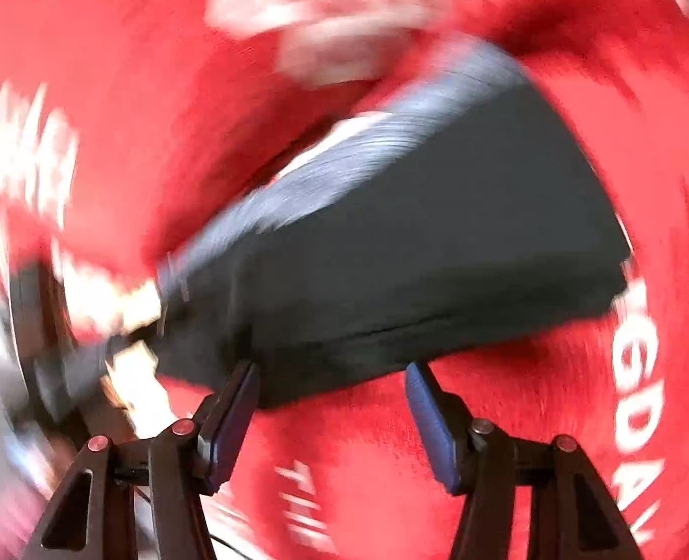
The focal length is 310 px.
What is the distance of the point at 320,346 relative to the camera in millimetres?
229

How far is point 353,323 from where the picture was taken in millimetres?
215

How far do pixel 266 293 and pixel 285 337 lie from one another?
0.133ft

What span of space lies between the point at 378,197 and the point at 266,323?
13.7 centimetres

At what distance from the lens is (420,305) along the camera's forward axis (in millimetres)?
189

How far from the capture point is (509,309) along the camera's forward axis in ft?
0.522

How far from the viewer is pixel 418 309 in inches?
7.48

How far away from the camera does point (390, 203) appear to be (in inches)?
7.72

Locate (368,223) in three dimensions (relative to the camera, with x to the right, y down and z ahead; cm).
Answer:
(1.6, -3.8, 20.6)

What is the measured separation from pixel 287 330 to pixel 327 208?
101 mm

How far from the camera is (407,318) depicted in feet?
0.637

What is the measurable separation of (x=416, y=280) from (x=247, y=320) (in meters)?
0.153

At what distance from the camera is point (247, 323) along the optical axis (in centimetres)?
26.1

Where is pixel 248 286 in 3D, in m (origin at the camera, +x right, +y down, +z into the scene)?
(-0.084, 0.006, 0.261)

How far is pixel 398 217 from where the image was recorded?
194mm

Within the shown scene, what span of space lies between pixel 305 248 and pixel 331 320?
0.190ft

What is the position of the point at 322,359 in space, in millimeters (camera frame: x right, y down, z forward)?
(-16, 60, 229)
